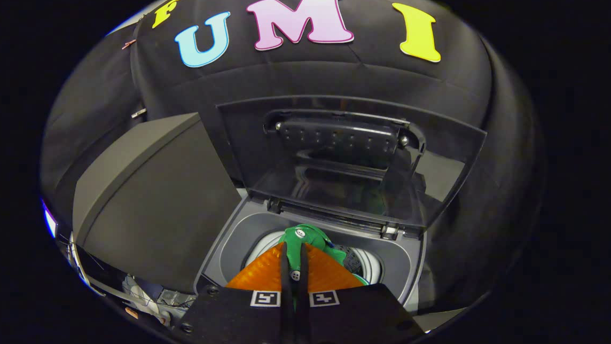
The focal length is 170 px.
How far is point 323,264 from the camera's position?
3.99 inches

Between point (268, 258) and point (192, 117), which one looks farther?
point (192, 117)

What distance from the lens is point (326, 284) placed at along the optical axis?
0.254 ft

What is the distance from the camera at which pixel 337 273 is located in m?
0.09

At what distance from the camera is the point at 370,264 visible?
0.27m

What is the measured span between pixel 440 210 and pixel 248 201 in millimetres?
351

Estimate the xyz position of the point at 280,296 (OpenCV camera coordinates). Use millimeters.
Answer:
(-11, 67, 61)

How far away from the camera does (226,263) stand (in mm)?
253

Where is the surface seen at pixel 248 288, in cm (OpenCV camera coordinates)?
(-3.0, 7.2, 7.1)

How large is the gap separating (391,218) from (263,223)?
0.754ft

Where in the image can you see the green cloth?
[307, 239]

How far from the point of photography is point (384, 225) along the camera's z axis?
0.26 meters

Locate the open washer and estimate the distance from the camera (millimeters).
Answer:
(228, 243), 266 millimeters

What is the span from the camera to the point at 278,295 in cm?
6.3

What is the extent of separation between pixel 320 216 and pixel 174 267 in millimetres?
283

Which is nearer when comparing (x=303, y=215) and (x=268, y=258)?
(x=268, y=258)

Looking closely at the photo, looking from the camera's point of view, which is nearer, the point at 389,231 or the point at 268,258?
the point at 268,258

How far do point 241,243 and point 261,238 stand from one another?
2.06 inches

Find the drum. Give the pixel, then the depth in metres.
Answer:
[372, 264], 0.265 metres

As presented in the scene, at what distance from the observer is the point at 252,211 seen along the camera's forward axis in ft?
1.04
